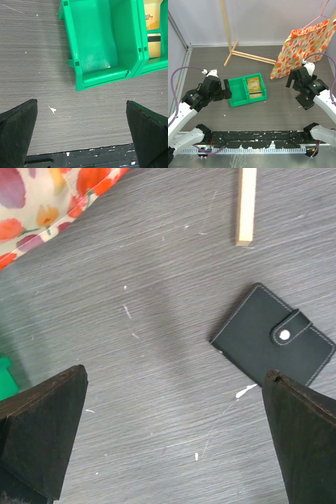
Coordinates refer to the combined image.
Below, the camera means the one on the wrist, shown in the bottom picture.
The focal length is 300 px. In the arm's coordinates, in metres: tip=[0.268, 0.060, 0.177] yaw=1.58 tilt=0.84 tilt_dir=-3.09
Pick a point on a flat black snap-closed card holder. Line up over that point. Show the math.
Flat black snap-closed card holder: pixel (273, 336)
Where the gripper would land: (183, 350)
Offset right in the image ~ 0.087 m
Offset up in the image ~ 0.015 m
Image right, in the arm's axes = (cos(yaw), sin(yaw)) = (cos(1.58), sin(1.58)) = (-0.009, 1.000)
Image up, in the arm's axes = (-sin(yaw), cos(yaw)) = (-1.000, -0.009)
Move = offset right * image right + offset up * image up = 0.087 * (-0.009, 1.000) + 0.015 * (-1.000, -0.009) = (-0.016, 0.087) m
Target = tip + move = (0.268, 0.060) + (-0.016, 0.087) = (0.252, 0.147) m
Distance to move = sqrt((-0.016)**2 + 0.087**2) = 0.088 m
Lined up before moving (within 0.02 m)? 0.088 >= 0.02, so no
